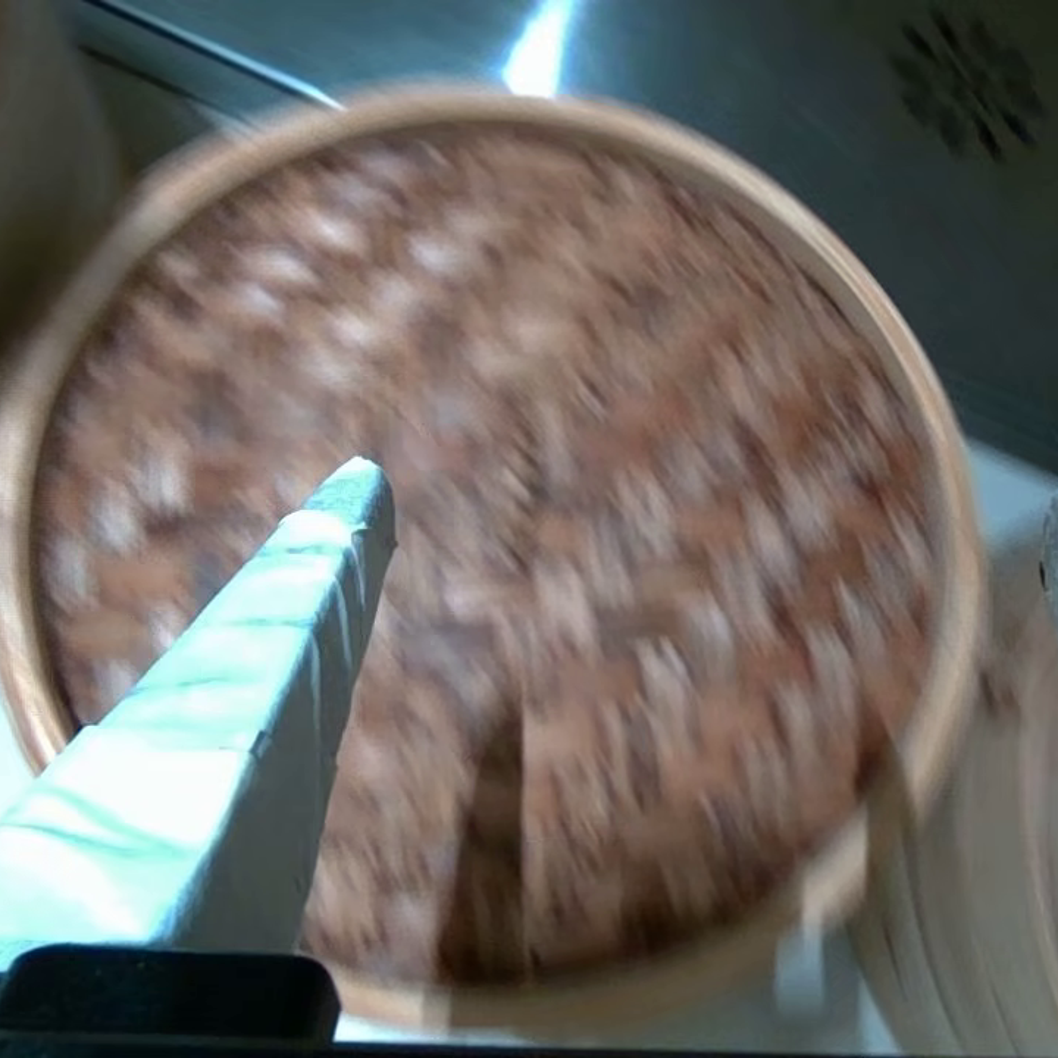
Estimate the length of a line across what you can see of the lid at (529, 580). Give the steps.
True span: about 23.6 cm
Opposite edges: (176, 231), (808, 855)
Apparent span = sqrt((808 - 176)^2 + (855 - 231)^2) = 888 px
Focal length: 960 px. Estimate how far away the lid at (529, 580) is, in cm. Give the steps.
Depth = focal length * true span / apparent span = 960 * 23.6 / 888 = 25.5 cm
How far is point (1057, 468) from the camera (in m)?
0.431
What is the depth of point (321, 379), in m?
0.251
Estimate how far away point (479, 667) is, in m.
0.241
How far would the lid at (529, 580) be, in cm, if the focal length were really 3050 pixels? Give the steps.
Depth = focal length * true span / apparent span = 3050 * 23.6 / 888 = 81.1 cm
